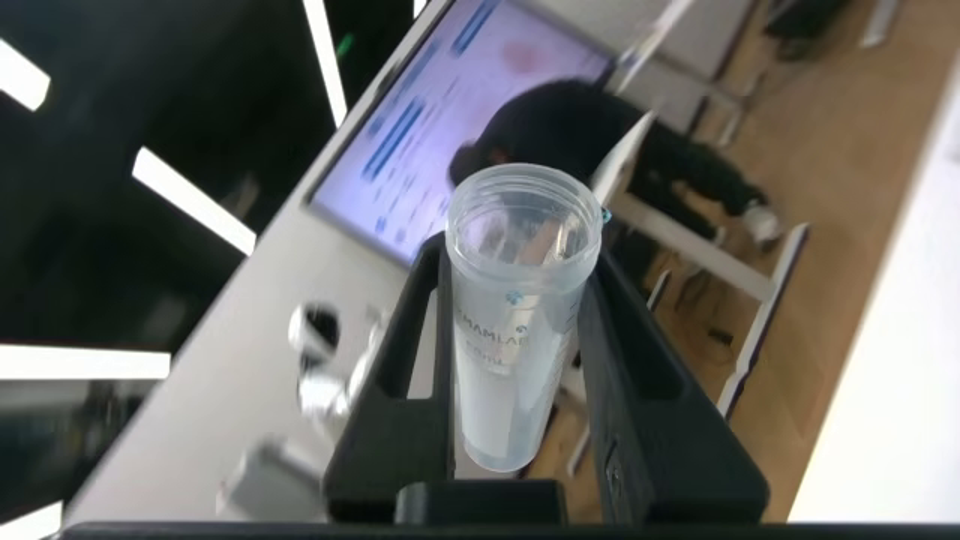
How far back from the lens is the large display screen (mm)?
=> 2830 mm.
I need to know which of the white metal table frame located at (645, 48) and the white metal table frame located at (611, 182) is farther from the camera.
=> The white metal table frame located at (645, 48).
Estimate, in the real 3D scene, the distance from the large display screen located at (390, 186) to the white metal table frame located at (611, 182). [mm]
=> 1604 mm.
